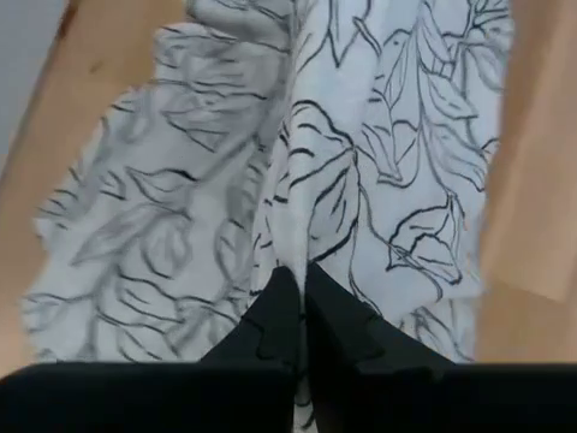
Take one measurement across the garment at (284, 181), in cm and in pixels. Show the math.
Physical size ≈ 26.3 cm
Edge pixels: (64, 181), (485, 181)
Size in pixels = 485 − 64 = 421 px
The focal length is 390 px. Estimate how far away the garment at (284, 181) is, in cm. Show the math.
Depth = focal length × physical size / size in pixels = 390 × 26.3 / 421 = 24.4 cm
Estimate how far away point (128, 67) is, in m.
0.263
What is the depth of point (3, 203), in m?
0.259
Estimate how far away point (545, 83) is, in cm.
24.3
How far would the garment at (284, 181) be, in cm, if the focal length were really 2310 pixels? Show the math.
Depth = focal length × physical size / size in pixels = 2310 × 26.3 / 421 = 144.3 cm
